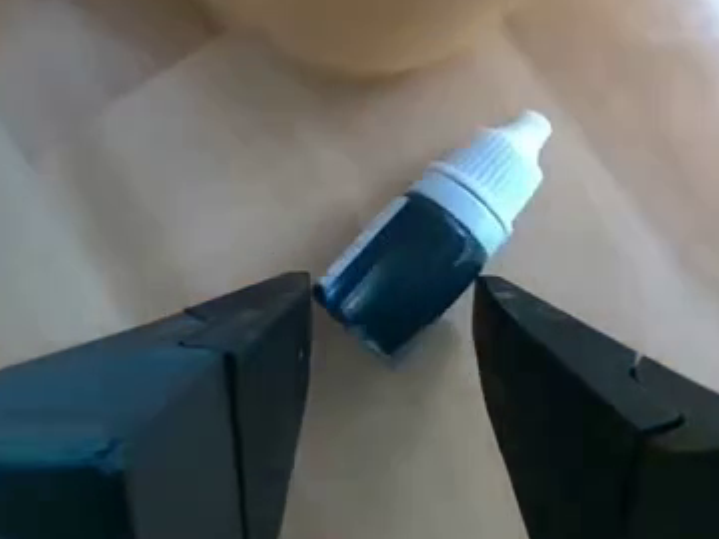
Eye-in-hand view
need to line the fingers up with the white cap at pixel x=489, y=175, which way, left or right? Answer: right
